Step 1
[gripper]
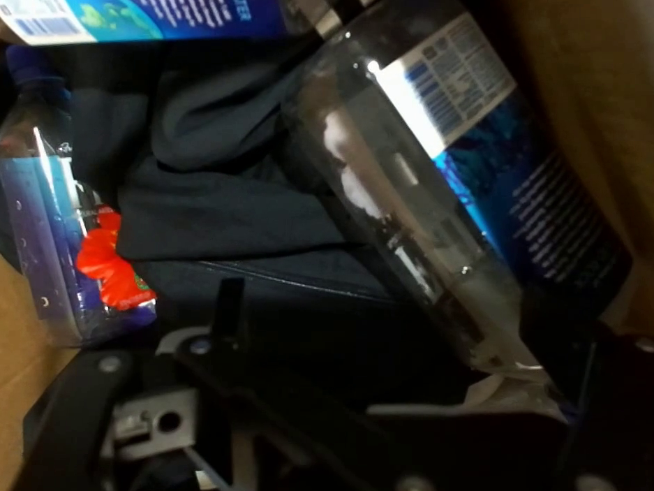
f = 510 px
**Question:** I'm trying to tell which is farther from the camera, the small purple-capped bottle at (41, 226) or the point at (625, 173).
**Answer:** small purple-capped bottle at (41, 226)

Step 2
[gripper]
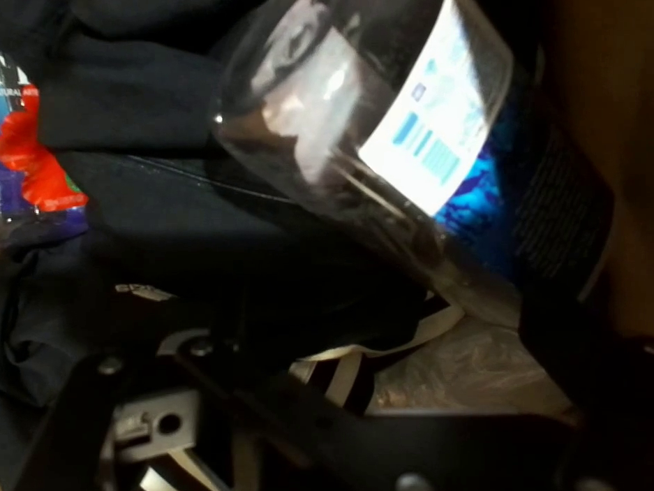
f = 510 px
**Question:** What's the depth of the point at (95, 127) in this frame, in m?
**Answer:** 0.196

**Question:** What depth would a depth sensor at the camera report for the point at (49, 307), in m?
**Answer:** 0.216

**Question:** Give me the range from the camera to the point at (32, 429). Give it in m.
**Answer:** 0.220

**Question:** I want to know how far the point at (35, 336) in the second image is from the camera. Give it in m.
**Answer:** 0.206

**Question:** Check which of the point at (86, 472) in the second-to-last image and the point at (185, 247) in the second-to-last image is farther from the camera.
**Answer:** point at (185, 247) in the second-to-last image

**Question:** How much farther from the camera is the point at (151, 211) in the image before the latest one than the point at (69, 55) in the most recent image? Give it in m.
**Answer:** 0.040

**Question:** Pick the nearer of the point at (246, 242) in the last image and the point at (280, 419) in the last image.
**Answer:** point at (280, 419) in the last image

